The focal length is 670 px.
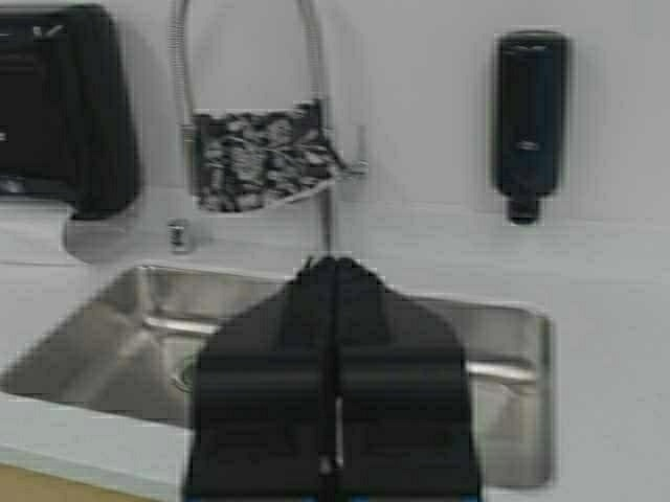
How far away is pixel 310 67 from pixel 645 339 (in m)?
0.63

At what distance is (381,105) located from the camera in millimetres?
1032

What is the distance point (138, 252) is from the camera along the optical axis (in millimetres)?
1186

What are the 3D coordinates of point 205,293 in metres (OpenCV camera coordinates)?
(-0.255, 0.099, 1.140)

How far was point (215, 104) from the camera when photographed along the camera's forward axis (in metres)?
1.11

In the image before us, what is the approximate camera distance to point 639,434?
73.7cm

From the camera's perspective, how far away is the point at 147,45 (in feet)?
3.62

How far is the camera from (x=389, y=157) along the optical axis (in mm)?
1064

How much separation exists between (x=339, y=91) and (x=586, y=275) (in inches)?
18.97

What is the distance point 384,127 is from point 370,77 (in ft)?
0.26

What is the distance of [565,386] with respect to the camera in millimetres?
817

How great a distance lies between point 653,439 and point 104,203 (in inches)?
33.82

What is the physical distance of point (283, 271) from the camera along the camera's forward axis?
1103 millimetres

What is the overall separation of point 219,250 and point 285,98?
296 mm

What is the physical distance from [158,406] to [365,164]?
488 millimetres

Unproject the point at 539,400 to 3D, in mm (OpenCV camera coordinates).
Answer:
(251, 227, 914)

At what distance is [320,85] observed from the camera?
38.27 inches

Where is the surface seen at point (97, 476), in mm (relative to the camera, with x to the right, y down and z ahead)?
(-281, 264, 731)
